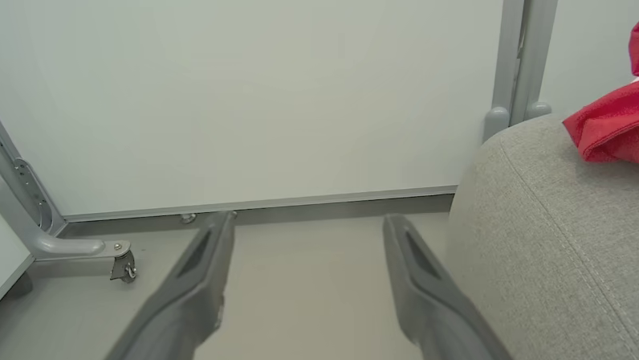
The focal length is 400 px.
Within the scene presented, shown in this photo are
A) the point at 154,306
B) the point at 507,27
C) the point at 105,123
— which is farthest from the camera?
the point at 105,123

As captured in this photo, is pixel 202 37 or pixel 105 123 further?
pixel 105 123

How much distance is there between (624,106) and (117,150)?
32.70 inches

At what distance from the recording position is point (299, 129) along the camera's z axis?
77.0 cm

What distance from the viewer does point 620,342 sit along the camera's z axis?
22.8cm

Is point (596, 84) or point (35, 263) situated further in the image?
point (35, 263)

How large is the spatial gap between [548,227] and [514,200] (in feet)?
0.180

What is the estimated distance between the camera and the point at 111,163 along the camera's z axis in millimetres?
832

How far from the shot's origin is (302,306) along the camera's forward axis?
27.34 inches

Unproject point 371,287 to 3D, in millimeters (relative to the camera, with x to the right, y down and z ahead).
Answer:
(96, 198, 713)

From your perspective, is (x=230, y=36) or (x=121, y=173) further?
(x=121, y=173)

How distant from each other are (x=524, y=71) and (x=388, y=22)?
246mm

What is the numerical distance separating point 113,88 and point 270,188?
36.1 centimetres

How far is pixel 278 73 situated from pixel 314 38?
86 millimetres

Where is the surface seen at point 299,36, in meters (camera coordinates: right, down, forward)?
(-0.034, -0.240, 0.687)

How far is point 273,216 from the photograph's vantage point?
3.089 ft

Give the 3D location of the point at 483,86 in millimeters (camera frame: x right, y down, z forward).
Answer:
(282, -160, 710)

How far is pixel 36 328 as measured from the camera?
71.7 centimetres

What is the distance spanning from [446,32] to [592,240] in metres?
0.476

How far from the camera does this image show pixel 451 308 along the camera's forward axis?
7.7cm

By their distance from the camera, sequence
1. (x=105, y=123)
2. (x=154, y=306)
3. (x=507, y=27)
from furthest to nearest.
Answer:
(x=105, y=123) > (x=507, y=27) > (x=154, y=306)

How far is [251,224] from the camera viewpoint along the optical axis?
0.926 metres

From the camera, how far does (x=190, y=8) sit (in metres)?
0.671
